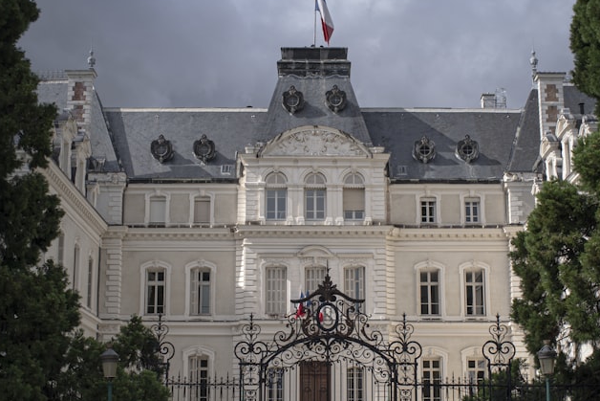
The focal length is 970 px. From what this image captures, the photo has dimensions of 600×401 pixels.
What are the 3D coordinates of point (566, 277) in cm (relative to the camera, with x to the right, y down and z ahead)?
(462, 133, 1673)

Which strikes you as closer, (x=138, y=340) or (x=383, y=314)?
(x=138, y=340)

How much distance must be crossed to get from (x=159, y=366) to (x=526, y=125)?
26.6 metres

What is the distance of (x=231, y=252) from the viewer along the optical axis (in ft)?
132

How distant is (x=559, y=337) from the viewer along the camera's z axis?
18.0m

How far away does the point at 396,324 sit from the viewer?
38296 millimetres

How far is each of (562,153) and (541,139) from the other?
3.80 meters

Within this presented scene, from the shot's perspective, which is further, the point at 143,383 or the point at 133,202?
the point at 133,202

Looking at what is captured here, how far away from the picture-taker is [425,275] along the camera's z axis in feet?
132

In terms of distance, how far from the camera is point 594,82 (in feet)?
61.0

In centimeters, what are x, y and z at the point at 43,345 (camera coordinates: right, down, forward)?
(-442, 250, 1674)

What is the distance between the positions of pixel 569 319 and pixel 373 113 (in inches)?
1086

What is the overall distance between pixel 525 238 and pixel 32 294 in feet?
29.6

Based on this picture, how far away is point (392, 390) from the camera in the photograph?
18.1 meters

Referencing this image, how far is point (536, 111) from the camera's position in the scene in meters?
42.3

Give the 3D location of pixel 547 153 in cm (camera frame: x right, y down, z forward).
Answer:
(973, -184, 3802)

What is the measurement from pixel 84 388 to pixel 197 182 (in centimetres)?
2384

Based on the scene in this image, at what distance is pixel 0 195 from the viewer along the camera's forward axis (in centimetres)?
1794

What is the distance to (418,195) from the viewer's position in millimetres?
40609

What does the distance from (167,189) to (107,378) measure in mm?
24514

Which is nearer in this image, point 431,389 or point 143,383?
point 143,383
